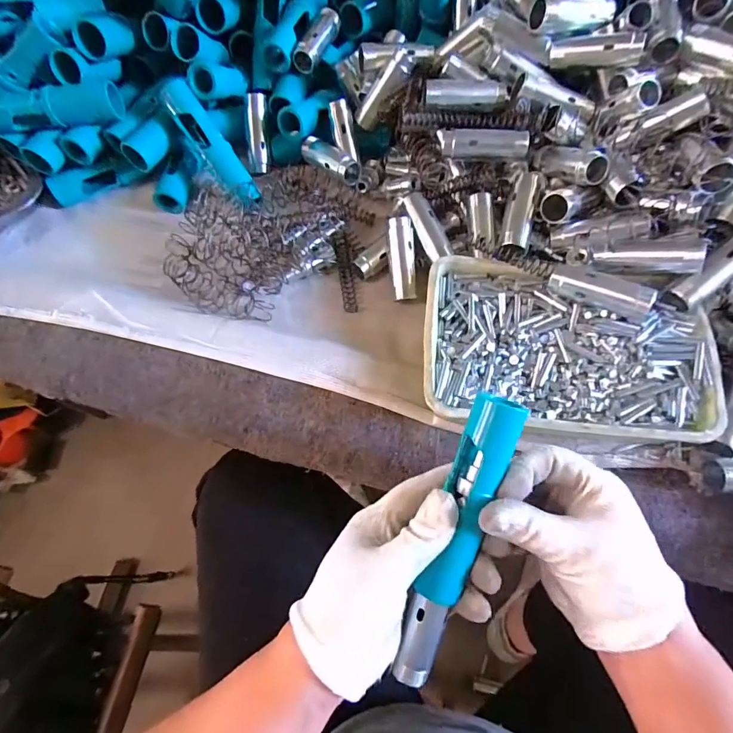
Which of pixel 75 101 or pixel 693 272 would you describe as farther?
pixel 75 101

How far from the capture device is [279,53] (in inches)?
15.74

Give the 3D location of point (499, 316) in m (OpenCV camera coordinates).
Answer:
(0.104, -0.040, 0.334)

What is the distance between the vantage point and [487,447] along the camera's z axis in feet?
0.76

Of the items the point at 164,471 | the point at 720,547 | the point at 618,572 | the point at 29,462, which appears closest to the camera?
the point at 618,572

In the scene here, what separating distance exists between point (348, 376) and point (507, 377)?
0.12m

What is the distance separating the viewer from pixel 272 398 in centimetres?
34.4

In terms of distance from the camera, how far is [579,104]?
0.36 metres

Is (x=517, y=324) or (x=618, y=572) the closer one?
(x=618, y=572)

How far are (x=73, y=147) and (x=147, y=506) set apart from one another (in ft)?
3.25

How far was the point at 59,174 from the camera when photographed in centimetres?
41.1

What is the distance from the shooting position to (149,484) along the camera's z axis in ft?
3.72

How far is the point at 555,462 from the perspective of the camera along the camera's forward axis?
0.24m

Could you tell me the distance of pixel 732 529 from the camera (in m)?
0.30

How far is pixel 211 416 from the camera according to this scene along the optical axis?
13.94 inches

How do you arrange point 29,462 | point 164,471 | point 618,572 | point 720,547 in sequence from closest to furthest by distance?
point 618,572 → point 720,547 → point 29,462 → point 164,471

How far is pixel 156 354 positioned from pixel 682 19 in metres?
0.52

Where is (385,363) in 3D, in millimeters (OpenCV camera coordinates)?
(16, -3, 342)

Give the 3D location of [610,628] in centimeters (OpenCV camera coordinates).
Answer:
(12.3, 13.2, 21.5)

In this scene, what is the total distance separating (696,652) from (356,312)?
0.30 m

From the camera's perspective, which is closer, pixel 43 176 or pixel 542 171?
pixel 542 171

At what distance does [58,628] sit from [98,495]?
56.1 centimetres

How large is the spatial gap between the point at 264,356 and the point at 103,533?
101.3cm
